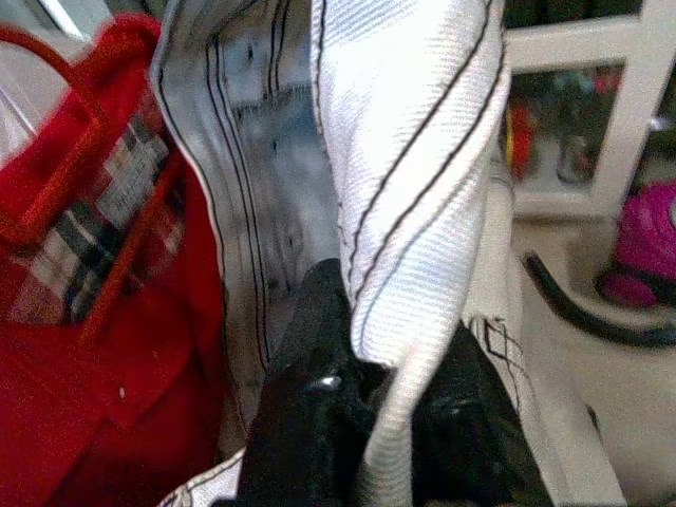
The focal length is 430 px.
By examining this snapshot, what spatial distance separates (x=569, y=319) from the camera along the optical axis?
2.794 ft

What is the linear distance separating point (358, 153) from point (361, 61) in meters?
0.014

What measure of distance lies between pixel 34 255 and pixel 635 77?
772 mm

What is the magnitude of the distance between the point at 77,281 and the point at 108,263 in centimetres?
1.8

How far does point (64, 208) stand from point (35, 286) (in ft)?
0.107

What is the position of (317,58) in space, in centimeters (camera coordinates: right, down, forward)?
(-0.4, -3.2, 6.8)

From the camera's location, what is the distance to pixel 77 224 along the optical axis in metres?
0.176

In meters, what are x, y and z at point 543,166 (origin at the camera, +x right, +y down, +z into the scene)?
(0.418, -0.179, 0.864)

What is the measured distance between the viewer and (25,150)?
0.566 feet

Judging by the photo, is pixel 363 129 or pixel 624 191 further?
pixel 624 191

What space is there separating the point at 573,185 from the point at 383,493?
0.947 metres

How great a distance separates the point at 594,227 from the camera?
0.933 metres

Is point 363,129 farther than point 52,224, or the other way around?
point 52,224

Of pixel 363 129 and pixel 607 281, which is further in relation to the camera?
pixel 607 281

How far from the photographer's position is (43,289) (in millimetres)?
164

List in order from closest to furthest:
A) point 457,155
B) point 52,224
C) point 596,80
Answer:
point 457,155, point 52,224, point 596,80

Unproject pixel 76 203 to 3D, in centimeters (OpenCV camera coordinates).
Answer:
(-11.3, -2.1, 17.8)

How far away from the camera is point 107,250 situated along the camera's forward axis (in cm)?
19.5

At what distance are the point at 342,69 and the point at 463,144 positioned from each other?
22mm

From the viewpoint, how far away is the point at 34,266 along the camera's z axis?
0.523 ft

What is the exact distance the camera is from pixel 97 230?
0.623 feet

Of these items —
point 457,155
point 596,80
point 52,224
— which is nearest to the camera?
point 457,155

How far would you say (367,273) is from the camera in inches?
2.34
